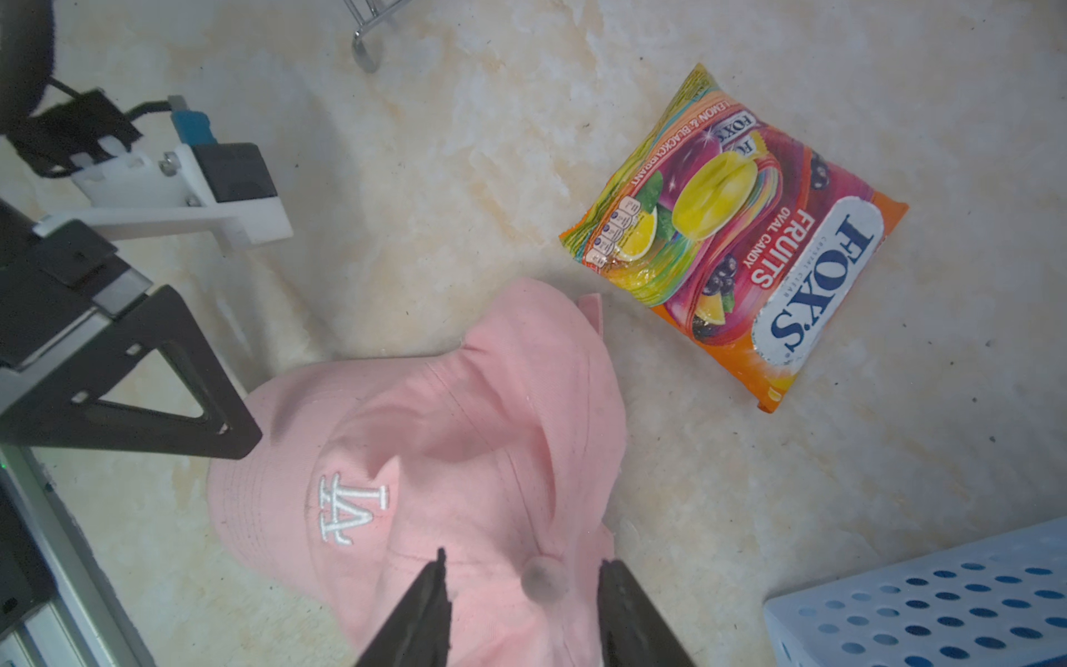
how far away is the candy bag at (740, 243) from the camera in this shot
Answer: Roughly 204 mm from the viewpoint.
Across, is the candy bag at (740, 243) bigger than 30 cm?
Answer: Nope
